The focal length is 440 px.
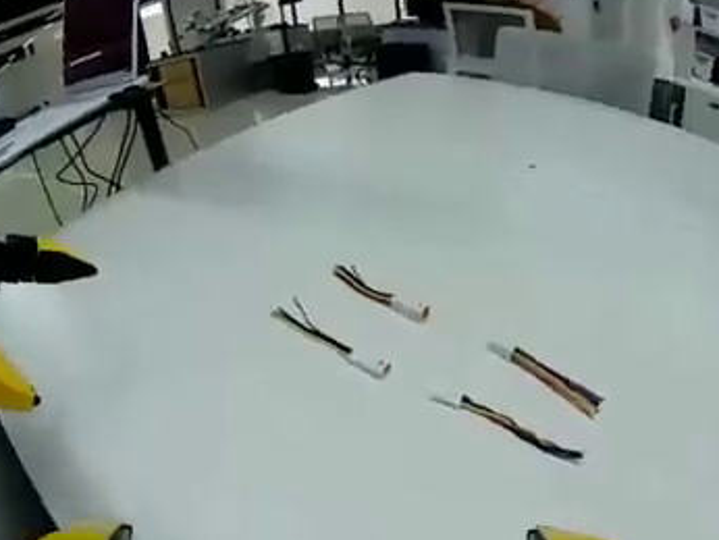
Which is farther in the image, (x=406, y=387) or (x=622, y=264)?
(x=622, y=264)

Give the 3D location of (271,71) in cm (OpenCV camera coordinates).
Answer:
(-93.3, -228.8, 458.6)

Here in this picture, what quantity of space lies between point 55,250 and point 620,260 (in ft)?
1.481

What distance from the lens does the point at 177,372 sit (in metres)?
0.274

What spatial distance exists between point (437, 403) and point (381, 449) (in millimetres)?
44

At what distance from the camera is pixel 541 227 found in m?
0.402

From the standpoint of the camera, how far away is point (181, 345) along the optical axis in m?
0.296

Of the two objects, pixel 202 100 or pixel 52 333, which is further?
pixel 202 100

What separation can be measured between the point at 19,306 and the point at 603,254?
0.585 m

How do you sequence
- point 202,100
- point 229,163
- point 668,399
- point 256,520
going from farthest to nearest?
1. point 202,100
2. point 229,163
3. point 668,399
4. point 256,520

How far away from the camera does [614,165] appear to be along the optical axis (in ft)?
1.814

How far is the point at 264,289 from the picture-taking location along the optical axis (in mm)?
345

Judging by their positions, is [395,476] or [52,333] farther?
[52,333]

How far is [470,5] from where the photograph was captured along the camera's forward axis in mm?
1779

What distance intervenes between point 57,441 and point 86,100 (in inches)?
21.90

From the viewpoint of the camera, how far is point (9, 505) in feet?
0.592

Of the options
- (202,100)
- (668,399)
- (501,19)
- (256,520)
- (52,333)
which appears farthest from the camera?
(202,100)

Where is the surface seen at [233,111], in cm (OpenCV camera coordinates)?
(-119.1, -161.1, 405.1)

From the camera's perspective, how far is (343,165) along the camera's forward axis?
22.04 inches

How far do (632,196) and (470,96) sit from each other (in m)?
0.520

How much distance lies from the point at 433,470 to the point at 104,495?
185mm

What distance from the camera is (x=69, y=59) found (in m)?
0.666

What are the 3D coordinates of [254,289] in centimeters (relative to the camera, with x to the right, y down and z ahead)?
(-8.3, 1.5, 34.5)
